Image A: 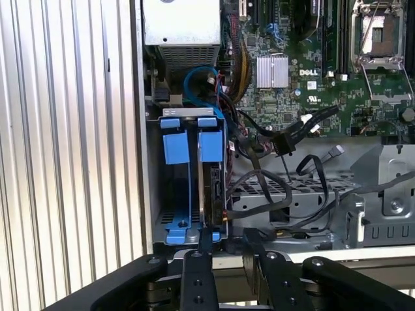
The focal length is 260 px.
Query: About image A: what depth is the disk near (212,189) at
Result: 236 mm, roughly.
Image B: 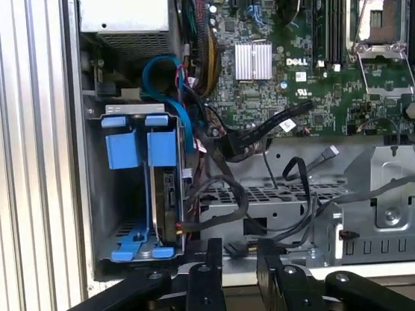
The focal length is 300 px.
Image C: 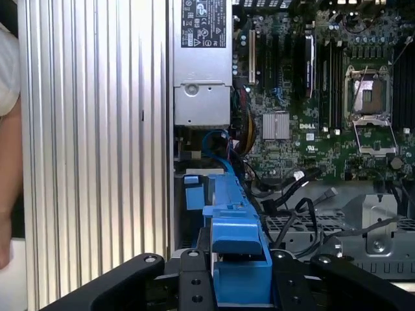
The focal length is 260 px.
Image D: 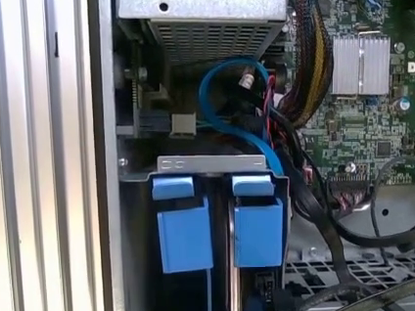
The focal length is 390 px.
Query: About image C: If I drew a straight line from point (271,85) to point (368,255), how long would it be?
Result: Close to 294 mm.
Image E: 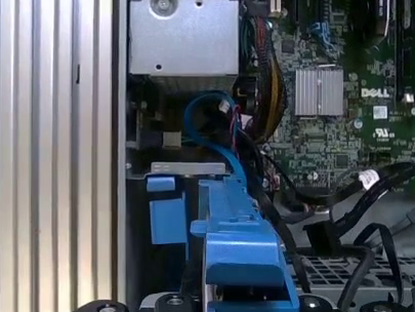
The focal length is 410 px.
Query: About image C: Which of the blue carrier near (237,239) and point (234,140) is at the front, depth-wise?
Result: That would be the blue carrier near (237,239).
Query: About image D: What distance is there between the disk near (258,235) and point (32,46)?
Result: About 243 mm apart.
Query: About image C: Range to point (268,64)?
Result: It's 423 mm away.
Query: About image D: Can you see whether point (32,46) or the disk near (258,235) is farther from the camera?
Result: Point (32,46).
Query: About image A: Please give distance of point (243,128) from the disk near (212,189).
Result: I'd say 151 mm.
